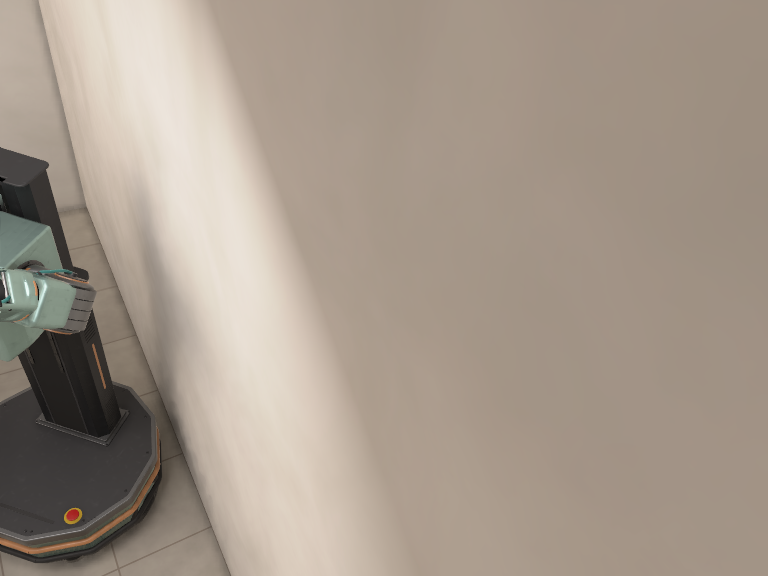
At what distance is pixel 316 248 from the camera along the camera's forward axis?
0.589 meters

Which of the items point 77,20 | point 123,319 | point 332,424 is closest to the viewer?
point 332,424

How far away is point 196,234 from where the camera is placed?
3.384 ft

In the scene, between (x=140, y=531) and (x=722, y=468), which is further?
(x=140, y=531)

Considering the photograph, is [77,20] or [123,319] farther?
[123,319]

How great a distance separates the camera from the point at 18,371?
7.593 feet

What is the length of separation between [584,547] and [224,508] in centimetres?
147.8

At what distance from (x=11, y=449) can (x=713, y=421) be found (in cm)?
208.5

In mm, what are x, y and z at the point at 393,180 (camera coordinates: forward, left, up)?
(432, -7, 77)

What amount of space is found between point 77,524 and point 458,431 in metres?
1.684

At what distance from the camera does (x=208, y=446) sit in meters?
1.595

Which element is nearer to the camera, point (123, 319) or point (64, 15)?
point (64, 15)

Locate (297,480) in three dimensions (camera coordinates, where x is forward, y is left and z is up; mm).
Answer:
(893, 128, -284)

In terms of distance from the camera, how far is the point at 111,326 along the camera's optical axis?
2.529 metres

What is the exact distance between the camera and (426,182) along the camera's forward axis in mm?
397

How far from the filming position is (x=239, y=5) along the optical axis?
23.27 inches

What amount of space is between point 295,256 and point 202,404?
3.175ft

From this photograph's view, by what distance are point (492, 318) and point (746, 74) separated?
198mm

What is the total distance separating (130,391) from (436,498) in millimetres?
1794

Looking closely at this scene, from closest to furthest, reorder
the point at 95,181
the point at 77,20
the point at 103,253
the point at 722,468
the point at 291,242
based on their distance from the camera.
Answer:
1. the point at 722,468
2. the point at 291,242
3. the point at 77,20
4. the point at 95,181
5. the point at 103,253

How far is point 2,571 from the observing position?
1842 mm

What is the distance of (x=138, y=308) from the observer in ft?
7.152

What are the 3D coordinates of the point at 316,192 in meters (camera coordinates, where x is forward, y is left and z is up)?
(0.553, 0.062, 0.087)
